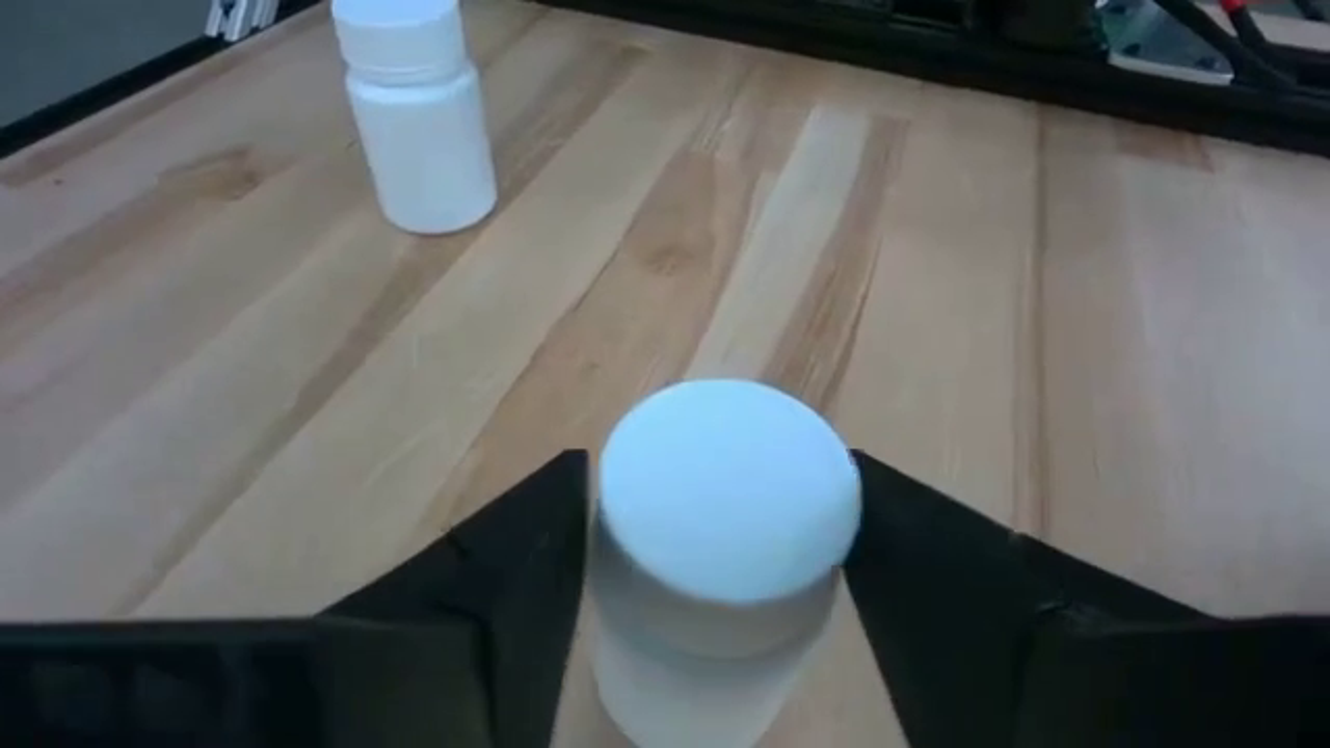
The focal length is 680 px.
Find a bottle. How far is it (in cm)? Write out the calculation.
Pixel: (412, 82)
Opposite edges: (358, 123), (480, 99)
Apparent span = sqrt((480 - 358)**2 + (123 - 99)**2) = 124 px
Physical span ~ 3.8 cm
Depth = focal length * physical span / apparent span = 680 * 3.8 / 124 = 20.8 cm
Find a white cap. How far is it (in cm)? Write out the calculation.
Pixel: (400, 34)
Opposite edges: (339, 37), (462, 37)
Apparent span = 462 - 339 = 123 px
Physical span ~ 3.4 cm
Depth = focal length * physical span / apparent span = 680 * 3.4 / 123 = 18.8 cm
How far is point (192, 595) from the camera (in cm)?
14.8
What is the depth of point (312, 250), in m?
0.228
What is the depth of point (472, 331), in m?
0.206
